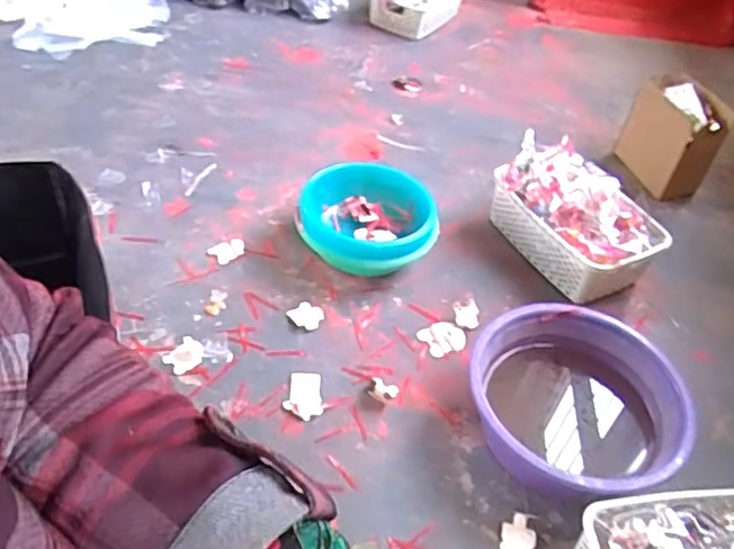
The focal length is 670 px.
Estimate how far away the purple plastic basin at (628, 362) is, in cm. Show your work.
Endpoints: (473, 398), (692, 398)
Actual size ~ 30.4 cm
Size in pixels = 692 - 473 = 219 px
Distance = focal length * actual size / size in pixels = 670 * 30.4 / 219 = 93.0 cm
